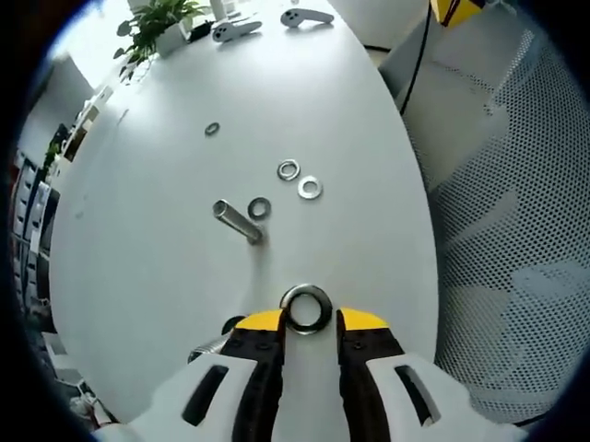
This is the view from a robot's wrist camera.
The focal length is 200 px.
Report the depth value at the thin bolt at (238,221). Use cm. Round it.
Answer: around 10 cm
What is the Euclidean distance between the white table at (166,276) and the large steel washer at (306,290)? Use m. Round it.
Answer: around 0.13 m
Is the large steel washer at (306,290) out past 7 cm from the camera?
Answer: yep
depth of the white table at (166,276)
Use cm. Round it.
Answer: around 14 cm
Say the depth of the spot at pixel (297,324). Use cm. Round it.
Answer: around 12 cm
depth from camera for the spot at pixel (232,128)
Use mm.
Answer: around 182 mm
